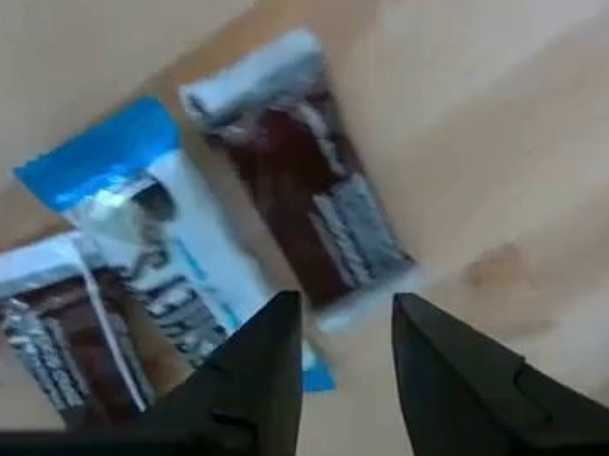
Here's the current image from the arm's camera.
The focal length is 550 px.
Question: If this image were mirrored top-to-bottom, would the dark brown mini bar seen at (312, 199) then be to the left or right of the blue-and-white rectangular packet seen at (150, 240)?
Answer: right

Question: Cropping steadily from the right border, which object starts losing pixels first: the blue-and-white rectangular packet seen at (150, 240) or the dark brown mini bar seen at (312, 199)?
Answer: the dark brown mini bar

